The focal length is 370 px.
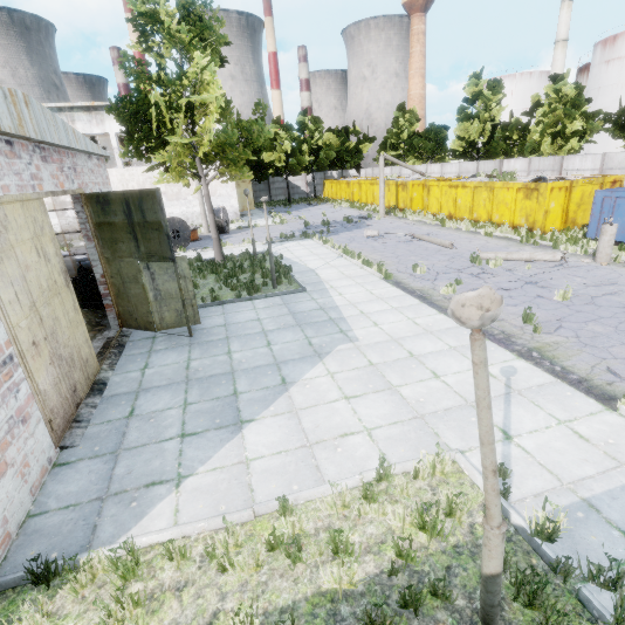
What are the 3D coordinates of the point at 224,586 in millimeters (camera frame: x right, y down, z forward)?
(-947, 2963, 3996)

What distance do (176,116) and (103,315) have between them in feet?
28.1

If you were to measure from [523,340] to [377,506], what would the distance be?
6.15 m

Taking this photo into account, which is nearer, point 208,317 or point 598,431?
point 598,431

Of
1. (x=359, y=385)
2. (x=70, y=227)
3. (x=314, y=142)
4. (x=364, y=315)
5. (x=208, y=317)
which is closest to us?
(x=359, y=385)

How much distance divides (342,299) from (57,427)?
27.9ft

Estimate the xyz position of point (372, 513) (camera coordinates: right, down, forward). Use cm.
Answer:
(76, 252, 462)

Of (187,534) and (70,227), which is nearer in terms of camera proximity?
(187,534)

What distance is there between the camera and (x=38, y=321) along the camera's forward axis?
6472 mm

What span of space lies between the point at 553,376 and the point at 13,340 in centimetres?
932

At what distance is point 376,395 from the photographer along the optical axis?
23.4 feet

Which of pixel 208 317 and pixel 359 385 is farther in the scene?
pixel 208 317

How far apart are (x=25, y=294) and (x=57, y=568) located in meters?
4.16

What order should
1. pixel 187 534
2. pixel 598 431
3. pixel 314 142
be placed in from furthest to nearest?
pixel 314 142
pixel 598 431
pixel 187 534

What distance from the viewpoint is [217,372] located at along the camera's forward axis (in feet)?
27.9

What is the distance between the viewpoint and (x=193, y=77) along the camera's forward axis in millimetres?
15004

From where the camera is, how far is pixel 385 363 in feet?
27.1

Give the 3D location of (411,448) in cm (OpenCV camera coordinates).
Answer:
(153, 211, 570)

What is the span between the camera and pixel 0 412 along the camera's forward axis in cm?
505

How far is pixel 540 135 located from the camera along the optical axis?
28.0 meters

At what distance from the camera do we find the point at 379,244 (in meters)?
20.9

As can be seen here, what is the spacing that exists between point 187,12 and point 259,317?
13.1m

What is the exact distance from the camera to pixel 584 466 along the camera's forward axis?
5.07 m
